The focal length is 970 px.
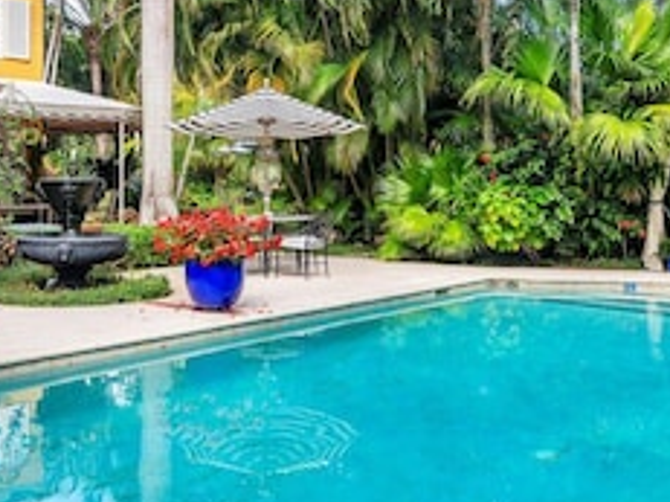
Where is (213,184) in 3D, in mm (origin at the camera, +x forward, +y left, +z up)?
(22418, 2832, 1573)

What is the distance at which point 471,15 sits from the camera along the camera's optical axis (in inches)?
688

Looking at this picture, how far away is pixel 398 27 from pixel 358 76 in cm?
118

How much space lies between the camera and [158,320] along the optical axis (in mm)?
10610

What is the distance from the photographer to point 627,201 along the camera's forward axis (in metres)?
16.6

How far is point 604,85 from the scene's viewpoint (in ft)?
52.0

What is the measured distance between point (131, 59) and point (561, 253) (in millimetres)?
16505

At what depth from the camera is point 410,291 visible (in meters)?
13.2

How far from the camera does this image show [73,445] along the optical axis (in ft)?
22.7

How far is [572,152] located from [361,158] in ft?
13.3

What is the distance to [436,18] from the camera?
56.5 feet

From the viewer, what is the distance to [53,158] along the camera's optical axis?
21.0 metres

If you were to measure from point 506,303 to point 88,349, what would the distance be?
257 inches

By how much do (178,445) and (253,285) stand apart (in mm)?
6837

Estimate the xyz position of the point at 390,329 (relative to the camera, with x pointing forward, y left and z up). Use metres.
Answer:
(11.61, -0.66, -0.92)

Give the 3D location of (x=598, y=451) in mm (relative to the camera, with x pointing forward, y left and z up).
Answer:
(6952, -1872, -1411)

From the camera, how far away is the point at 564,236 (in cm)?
1653
